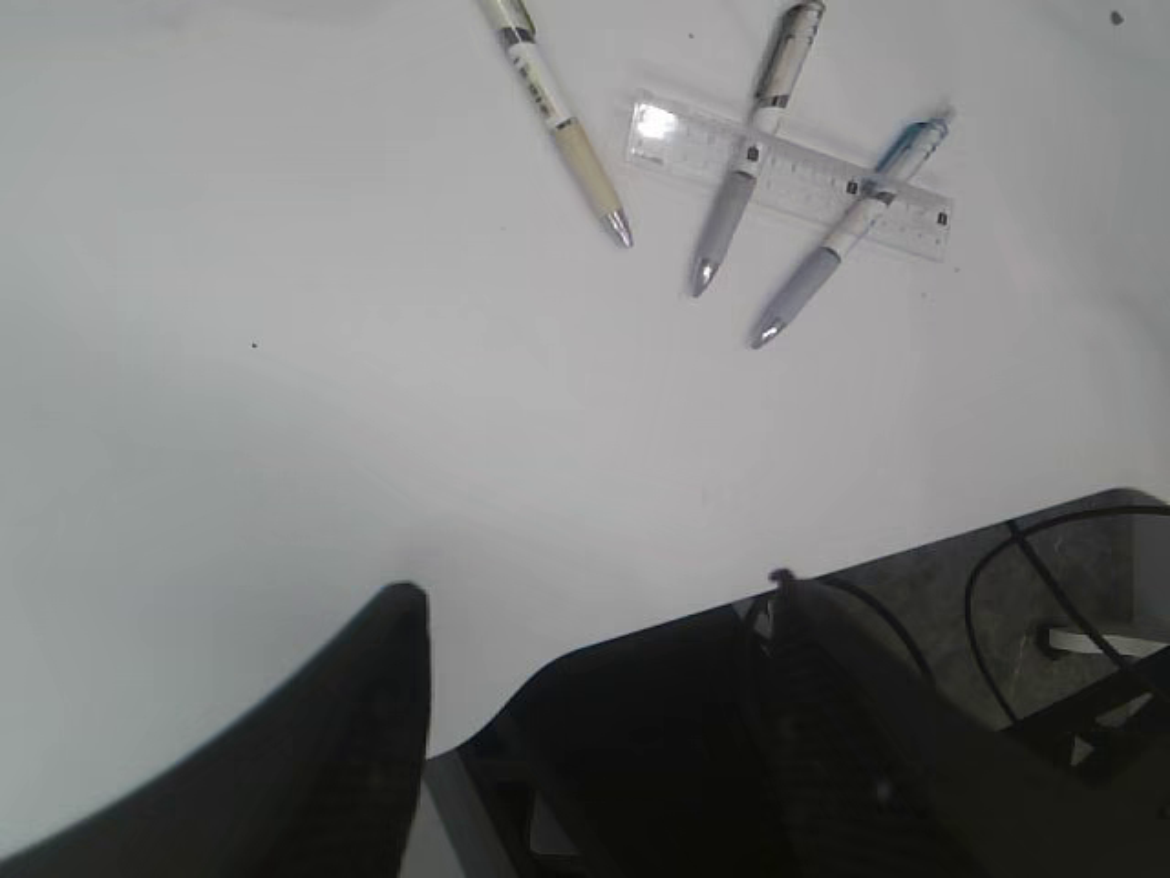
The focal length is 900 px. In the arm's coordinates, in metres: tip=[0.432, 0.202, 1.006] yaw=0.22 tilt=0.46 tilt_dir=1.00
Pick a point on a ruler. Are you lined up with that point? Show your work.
Ruler: pixel (677, 141)
Going straight down, the gripper lands at: (391, 461)
Error right in the picture ≈ 0.117 m
Error up in the picture ≈ 0.131 m
Picture right, in the arm's axes = (cos(yaw), sin(yaw)) = (cos(0.22), sin(0.22)) = (0.976, 0.218)
Picture up, in the arm's axes = (-sin(yaw), cos(yaw)) = (-0.218, 0.976)
Move = error right × picture right + error up × picture up = 0.117 × (0.976, 0.218) + 0.131 × (-0.218, 0.976) = (0.086, 0.153) m
Target = tip + move = (0.432, 0.202) + (0.086, 0.153) = (0.518, 0.355) m
Distance to move = √(0.086² + 0.153²) = 0.176 m
Lined up (within 0.02 m)? 0.176 ≥ 0.02, so no
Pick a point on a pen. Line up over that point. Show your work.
Pen: pixel (538, 72)
Going straight down, the gripper lands at: (391, 461)
Error right in the picture ≈ 0.055 m
Error up in the picture ≈ 0.150 m
Picture right, in the arm's axes = (cos(yaw), sin(yaw)) = (cos(0.22), sin(0.22)) = (0.976, 0.218)
Picture up, in the arm's axes = (-sin(yaw), cos(yaw)) = (-0.218, 0.976)
Move = error right × picture right + error up × picture up = 0.055 × (0.976, 0.218) + 0.150 × (-0.218, 0.976) = (0.021, 0.158) m
Target = tip + move = (0.432, 0.202) + (0.021, 0.158) = (0.453, 0.360) m
Distance to move = √(0.021² + 0.158²) = 0.159 m
Lined up before moving (within 0.02 m)? 0.159 ≥ 0.02, so no
